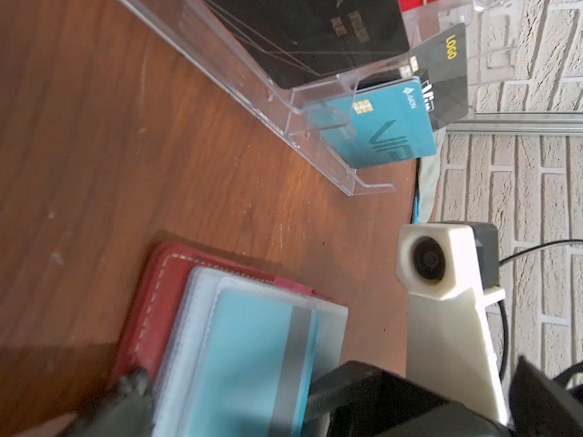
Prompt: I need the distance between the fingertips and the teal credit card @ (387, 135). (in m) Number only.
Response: 0.134

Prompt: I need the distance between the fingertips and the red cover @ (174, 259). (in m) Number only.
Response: 0.054

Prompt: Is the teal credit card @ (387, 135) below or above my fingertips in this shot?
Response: above

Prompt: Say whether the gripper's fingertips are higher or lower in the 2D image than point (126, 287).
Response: lower

